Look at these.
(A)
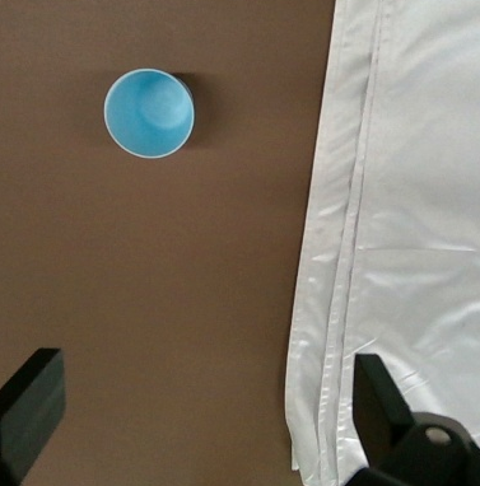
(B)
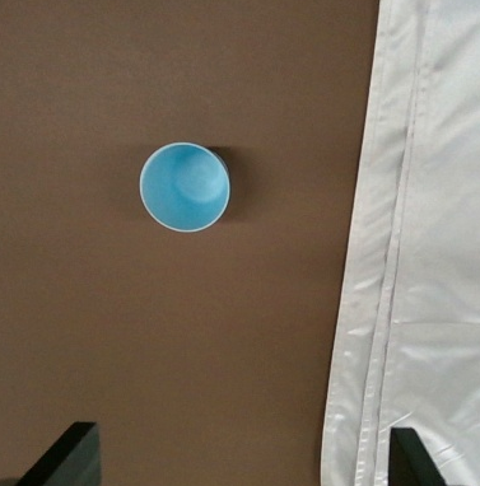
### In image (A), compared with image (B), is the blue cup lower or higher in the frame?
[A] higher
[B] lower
A

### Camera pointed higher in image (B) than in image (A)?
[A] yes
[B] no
A

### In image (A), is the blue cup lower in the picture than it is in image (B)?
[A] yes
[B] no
B

